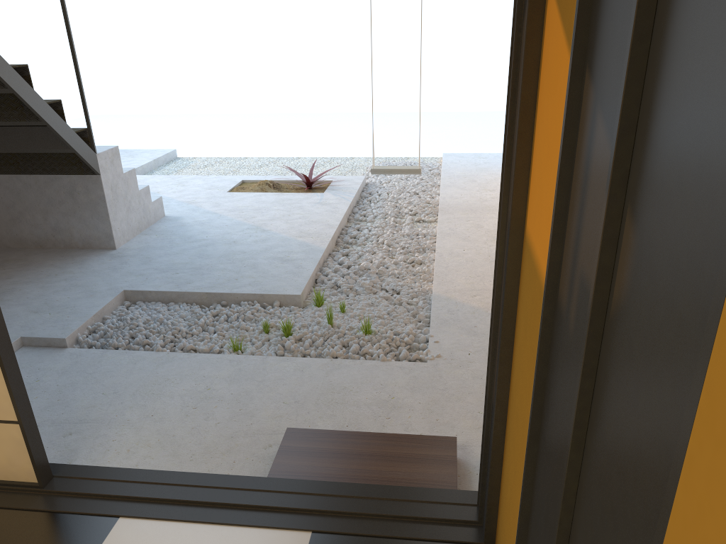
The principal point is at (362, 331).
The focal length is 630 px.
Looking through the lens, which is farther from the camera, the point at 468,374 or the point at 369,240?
the point at 369,240

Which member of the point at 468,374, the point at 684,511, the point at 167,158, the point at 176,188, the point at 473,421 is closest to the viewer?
the point at 684,511

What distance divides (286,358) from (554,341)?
2.32 meters

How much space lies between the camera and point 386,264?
15.3ft

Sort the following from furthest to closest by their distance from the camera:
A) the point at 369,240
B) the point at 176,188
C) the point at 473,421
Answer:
the point at 176,188
the point at 369,240
the point at 473,421

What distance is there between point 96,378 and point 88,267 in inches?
63.8

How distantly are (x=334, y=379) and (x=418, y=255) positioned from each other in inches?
77.9

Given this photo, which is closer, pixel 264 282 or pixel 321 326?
pixel 321 326

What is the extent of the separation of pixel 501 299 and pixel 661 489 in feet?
3.57

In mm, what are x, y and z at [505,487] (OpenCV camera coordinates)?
(395, 435, 1737)

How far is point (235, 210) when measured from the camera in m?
5.81

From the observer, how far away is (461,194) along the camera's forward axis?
6370mm

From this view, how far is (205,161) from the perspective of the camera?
27.9 ft

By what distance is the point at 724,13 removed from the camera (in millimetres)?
488

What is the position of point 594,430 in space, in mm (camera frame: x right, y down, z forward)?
(314, 135, 850)

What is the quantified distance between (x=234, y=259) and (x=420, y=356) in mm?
1900

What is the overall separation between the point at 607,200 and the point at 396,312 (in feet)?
10.4

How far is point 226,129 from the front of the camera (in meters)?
15.1

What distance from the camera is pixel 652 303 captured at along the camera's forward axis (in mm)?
632

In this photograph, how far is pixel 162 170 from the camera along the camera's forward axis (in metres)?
8.04

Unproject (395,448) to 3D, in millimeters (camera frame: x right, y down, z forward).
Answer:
(127, 462, 2474)

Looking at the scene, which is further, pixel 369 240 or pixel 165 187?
pixel 165 187

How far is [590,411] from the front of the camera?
875 millimetres
